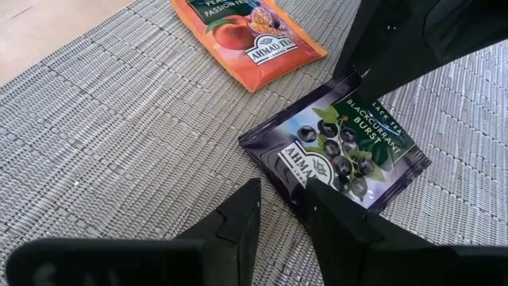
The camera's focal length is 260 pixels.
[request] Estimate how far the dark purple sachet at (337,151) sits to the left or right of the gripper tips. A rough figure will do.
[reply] Should be 31 mm right.
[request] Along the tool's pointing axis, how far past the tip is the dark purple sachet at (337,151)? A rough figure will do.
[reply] About 24 mm, forward only.
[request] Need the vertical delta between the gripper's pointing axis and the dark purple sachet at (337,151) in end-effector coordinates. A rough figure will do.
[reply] Roughly 8 mm up.
